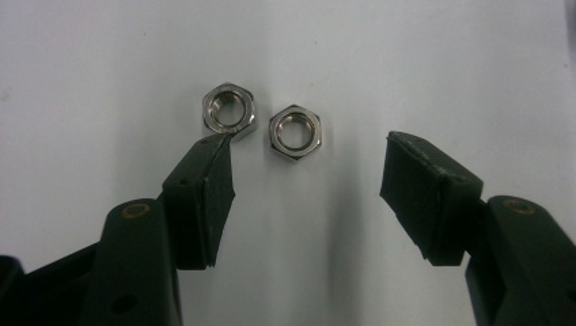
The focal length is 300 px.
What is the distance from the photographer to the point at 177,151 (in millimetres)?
128

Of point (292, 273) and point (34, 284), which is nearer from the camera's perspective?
point (34, 284)

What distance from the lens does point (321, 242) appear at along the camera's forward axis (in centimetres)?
12.5

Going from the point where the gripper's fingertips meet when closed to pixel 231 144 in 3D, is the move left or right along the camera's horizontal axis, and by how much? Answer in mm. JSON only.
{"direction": "left", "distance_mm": 33}

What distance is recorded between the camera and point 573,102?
0.132m

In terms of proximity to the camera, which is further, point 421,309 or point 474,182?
point 421,309

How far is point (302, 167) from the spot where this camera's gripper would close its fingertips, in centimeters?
1.6

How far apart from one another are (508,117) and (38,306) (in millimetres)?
173

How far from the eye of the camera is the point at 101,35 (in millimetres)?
133

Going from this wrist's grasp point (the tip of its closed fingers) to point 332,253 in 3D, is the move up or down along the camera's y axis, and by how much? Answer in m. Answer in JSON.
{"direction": "down", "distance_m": 0.032}

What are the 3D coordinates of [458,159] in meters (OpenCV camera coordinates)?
(0.075, -0.001, 0.129)

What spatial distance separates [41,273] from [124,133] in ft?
0.255

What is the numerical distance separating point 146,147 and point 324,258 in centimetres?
9.0

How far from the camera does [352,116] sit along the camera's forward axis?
130 millimetres

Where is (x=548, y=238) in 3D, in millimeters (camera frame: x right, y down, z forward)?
(51, 15, 58)

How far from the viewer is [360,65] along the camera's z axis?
0.433 ft

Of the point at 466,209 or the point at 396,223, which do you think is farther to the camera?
the point at 396,223

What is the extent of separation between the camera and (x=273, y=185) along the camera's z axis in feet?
0.416

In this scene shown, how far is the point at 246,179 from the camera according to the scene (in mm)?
127

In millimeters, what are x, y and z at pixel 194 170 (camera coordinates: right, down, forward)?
(-24, 2, 77)

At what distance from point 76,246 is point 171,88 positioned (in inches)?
3.06

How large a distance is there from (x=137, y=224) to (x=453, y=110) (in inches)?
5.14

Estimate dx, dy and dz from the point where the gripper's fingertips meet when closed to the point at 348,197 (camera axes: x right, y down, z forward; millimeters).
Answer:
(17, 8, 14)

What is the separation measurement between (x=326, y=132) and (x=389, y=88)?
3.4 centimetres

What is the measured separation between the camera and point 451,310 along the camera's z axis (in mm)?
122
